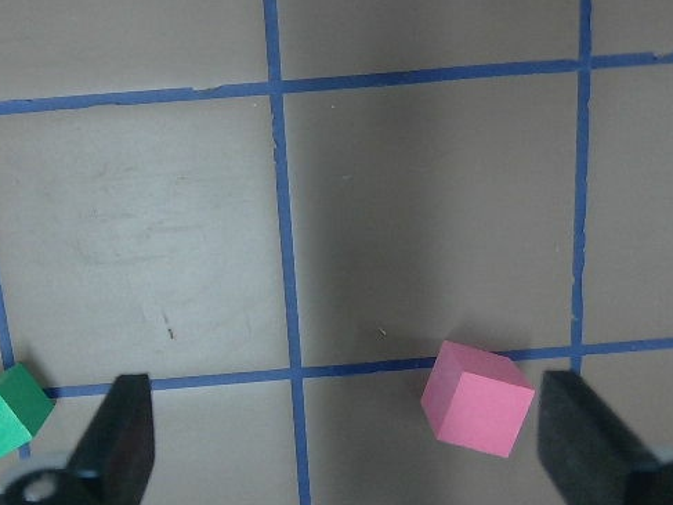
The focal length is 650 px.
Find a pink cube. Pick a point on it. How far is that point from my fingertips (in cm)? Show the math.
Where the fingertips would meet: at (344, 384), depth ≈ 15.9 cm
Pink cube: at (476, 396), depth ≈ 48.7 cm
Forward = object depth − fingertip depth = 48.7 − 15.9 = 32.8 cm
Right of the fingertips ≈ 12.3 cm
Down from the fingertips ≈ 8.9 cm
Total distance = √(forward² + right² + down²) = √(32.8² + 12.3² + 8.9²) = 36.1 cm
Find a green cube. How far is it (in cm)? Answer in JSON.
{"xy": [3, 415], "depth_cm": 49.5}
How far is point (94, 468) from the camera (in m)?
0.11
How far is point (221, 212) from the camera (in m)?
0.51
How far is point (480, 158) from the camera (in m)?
0.51
